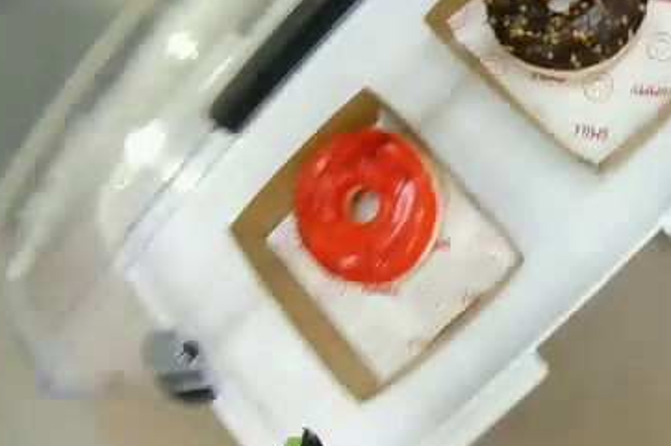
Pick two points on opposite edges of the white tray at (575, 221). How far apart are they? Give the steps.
Real size: about 22.8 cm
Opposite edges: (344, 22), (604, 281)
Size in pixels = sqrt((604 - 344)^2 + (281 - 22)^2) = 367 px
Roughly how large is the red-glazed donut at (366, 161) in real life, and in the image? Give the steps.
Real size: about 8.9 cm
Opposite edges: (367, 128), (367, 284)
Size in pixels = 284 - 128 = 156 px
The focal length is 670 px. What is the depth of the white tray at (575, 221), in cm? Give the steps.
Distance from the camera = focal length * real size / size in pixels = 670 * 22.8 / 367 = 41.6 cm
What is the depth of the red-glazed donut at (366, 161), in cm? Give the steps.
Distance from the camera = focal length * real size / size in pixels = 670 * 8.9 / 156 = 38.2 cm
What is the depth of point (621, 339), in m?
0.379
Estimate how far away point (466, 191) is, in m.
0.387
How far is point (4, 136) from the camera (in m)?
1.536
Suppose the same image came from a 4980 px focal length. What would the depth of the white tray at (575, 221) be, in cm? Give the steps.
Distance from the camera = focal length * real size / size in pixels = 4980 * 22.8 / 367 = 309.4 cm
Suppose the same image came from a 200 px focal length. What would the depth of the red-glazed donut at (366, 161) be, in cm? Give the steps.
Distance from the camera = focal length * real size / size in pixels = 200 * 8.9 / 156 = 11.4 cm
